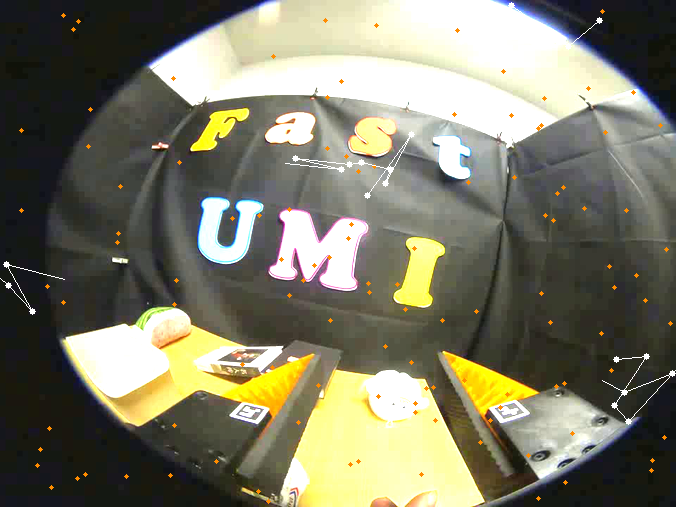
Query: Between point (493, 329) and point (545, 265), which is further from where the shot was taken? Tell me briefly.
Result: Measured from the camera, the farther of point (545, 265) and point (493, 329) is point (493, 329).
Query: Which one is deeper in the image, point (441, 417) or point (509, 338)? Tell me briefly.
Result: Of point (509, 338) and point (441, 417), the one farther from the camera is point (509, 338).
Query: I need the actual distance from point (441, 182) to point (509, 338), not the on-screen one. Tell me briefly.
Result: From point (441, 182) to point (509, 338) it is 0.824 m.
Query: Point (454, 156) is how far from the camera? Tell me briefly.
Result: The camera is separated from point (454, 156) by 0.898 m.
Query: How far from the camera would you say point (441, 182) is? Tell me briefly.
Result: From the lens, point (441, 182) is about 0.894 m away.
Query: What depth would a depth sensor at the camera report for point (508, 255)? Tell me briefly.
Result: Relative to the camera, point (508, 255) sits at a depth of 0.822 m.
